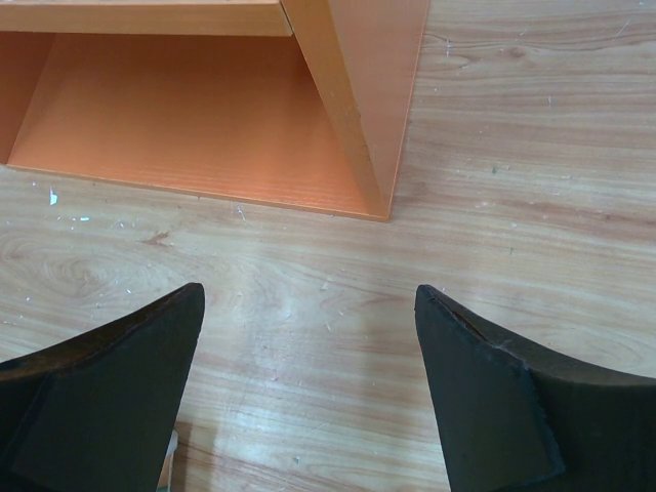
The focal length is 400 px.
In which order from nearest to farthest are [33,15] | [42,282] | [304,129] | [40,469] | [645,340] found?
[40,469] → [33,15] → [645,340] → [304,129] → [42,282]

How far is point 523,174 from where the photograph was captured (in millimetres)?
255

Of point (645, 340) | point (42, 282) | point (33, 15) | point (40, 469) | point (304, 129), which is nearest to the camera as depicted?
point (40, 469)

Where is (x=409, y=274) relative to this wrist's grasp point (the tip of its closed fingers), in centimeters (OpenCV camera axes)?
(6.1, 0.0, 10.9)

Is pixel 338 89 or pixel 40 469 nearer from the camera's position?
pixel 40 469

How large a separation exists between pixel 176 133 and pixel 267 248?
0.398ft

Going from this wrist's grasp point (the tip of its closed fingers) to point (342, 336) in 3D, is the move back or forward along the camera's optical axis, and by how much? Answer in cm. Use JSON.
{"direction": "forward", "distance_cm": 10.9}

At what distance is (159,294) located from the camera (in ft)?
0.969

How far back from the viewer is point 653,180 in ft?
0.779

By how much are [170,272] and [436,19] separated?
274 mm

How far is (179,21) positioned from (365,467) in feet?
0.798

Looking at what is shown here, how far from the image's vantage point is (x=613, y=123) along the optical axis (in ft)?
0.820

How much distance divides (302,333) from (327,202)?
0.089 meters

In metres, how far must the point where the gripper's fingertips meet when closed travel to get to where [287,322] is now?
0.126

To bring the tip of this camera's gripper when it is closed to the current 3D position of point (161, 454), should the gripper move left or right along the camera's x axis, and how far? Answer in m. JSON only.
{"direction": "left", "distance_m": 0.040}

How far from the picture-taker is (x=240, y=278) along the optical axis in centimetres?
28.4

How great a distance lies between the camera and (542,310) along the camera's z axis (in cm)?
23.5

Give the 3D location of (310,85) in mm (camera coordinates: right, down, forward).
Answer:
(-11, -117, 294)

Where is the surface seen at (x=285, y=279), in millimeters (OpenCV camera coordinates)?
(-27, 25, 276)

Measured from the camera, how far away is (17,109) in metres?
0.347

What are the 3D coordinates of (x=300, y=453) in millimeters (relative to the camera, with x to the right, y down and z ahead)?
(-15, 131, 248)

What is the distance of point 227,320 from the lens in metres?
0.279

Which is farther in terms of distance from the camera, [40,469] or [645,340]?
[645,340]

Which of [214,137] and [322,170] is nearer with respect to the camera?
[322,170]

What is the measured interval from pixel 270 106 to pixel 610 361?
0.900 feet

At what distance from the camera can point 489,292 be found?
0.244 metres

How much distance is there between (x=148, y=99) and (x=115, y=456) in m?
0.308
